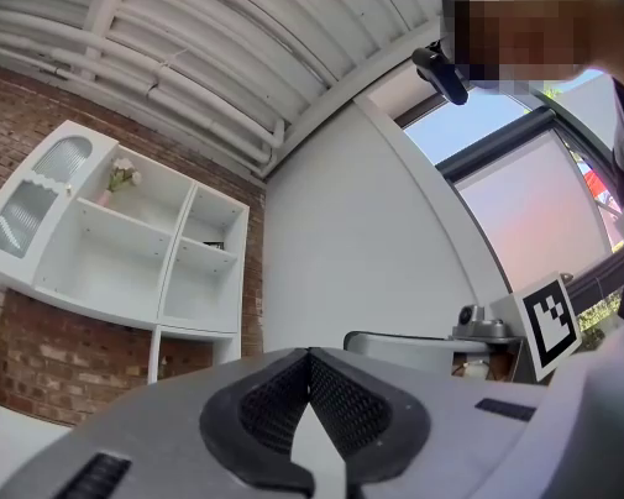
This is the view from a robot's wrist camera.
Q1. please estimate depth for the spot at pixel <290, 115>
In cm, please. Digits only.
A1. 154.2

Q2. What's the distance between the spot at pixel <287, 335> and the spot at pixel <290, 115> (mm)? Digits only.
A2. 1839

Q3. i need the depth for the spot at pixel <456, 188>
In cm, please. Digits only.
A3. 90.7

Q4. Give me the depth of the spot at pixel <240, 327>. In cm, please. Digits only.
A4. 68.4

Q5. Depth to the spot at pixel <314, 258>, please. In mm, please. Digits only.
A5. 1016

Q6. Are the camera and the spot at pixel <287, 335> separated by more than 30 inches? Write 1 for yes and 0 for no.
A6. 1

